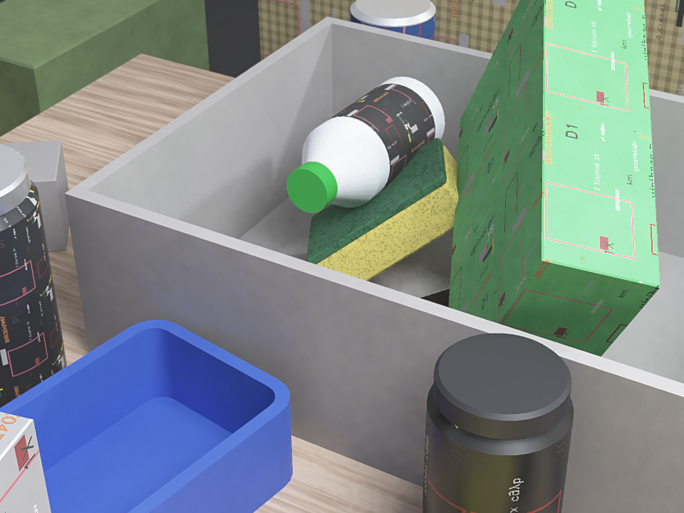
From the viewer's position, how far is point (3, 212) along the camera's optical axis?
669 mm

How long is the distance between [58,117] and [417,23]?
0.333 metres

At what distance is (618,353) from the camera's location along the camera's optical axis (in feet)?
2.563

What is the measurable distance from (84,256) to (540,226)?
29.0cm

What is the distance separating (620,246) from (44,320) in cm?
33.5

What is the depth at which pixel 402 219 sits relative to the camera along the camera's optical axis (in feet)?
2.588

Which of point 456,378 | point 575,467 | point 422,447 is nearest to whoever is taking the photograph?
point 456,378

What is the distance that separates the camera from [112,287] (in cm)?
74.2

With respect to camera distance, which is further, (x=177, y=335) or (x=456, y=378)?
(x=177, y=335)

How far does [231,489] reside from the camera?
64.6cm

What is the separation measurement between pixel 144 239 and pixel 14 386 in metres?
0.117

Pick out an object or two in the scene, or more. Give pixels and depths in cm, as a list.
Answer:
- sponge (389, 218): 78.9 cm
- bottle (365, 145): 78.7 cm

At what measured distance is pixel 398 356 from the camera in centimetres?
64.7

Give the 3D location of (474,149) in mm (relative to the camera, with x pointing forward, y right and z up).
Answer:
(767, 83, 66)

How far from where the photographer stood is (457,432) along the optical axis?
559mm

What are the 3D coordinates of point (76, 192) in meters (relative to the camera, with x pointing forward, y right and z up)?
(0.722, -0.155, 0.038)

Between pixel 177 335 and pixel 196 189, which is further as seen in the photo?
pixel 196 189

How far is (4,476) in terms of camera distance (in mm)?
457
